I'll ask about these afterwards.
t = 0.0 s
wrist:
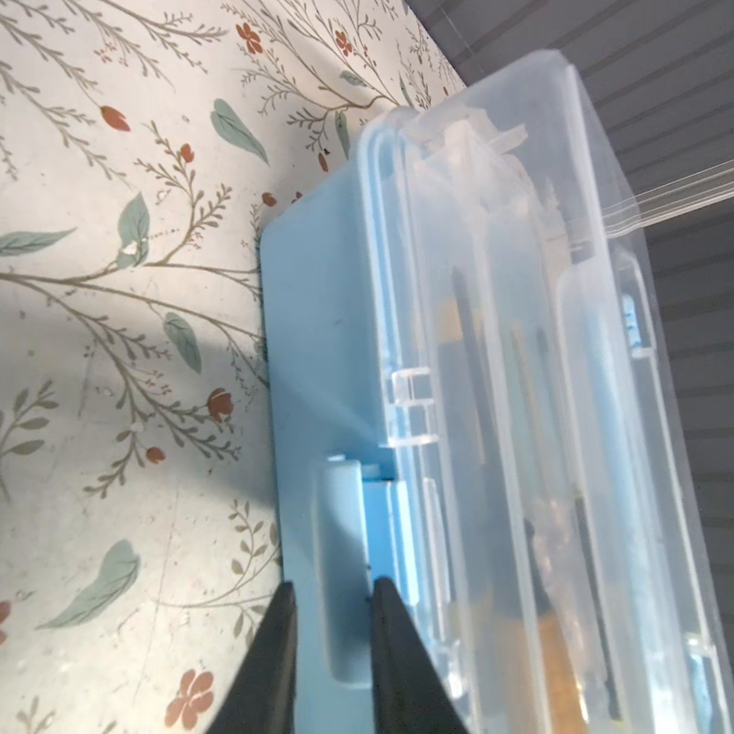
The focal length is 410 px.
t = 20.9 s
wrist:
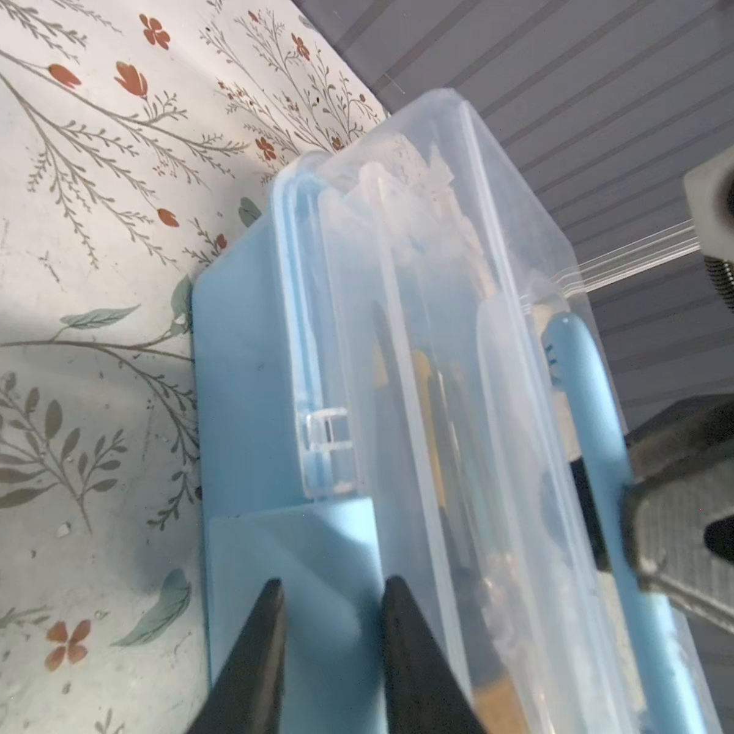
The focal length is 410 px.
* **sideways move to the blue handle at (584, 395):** 2 in right.
